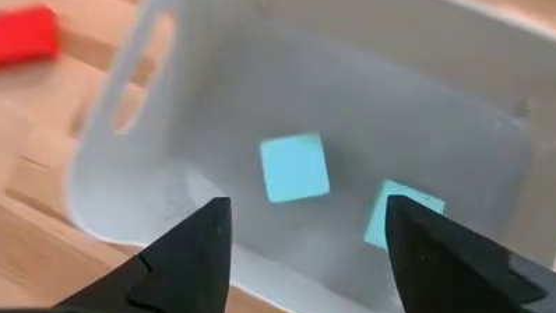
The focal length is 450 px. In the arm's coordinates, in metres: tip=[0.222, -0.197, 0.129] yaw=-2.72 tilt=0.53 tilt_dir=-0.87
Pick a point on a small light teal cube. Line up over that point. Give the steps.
Small light teal cube: pixel (295, 169)
Where the gripper would land: (332, 208)
Error right in the image: about -0.016 m
Error up in the image: about 0.018 m
Image right, in the arm's axes = (cos(yaw), sin(yaw)) = (cos(-2.72), sin(-2.72)) = (-0.912, -0.409)
Image up, in the arm's axes = (-sin(yaw), cos(yaw)) = (0.409, -0.912)
Move = error right * image right + error up * image up = -0.016 * (-0.912, -0.409) + 0.018 * (0.409, -0.912) = (0.022, -0.010) m
New position = tip + move = (0.222, -0.197) + (0.022, -0.010) = (0.244, -0.207) m
Distance to move = sqrt(0.022^2 + (-0.010)^2) = 0.024 m
Lined up already (within 0.02 m)? 0.024 >= 0.02, so no
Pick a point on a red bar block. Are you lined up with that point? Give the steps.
Red bar block: pixel (6, 38)
Where the gripper would land: (332, 208)
Error right in the image: about -0.187 m
Error up in the image: about 0.097 m
Image right, in the arm's axes = (cos(yaw), sin(yaw)) = (cos(-2.72), sin(-2.72)) = (-0.912, -0.409)
Image up, in the arm's axes = (-sin(yaw), cos(yaw)) = (0.409, -0.912)
Move = error right * image right + error up * image up = -0.187 * (-0.912, -0.409) + 0.097 * (0.409, -0.912) = (0.210, -0.012) m
New position = tip + move = (0.222, -0.197) + (0.210, -0.012) = (0.432, -0.209) m
Distance to move = sqrt(0.210^2 + (-0.012)^2) = 0.210 m
Lined up (within 0.02 m)? 0.210 >= 0.02, so no
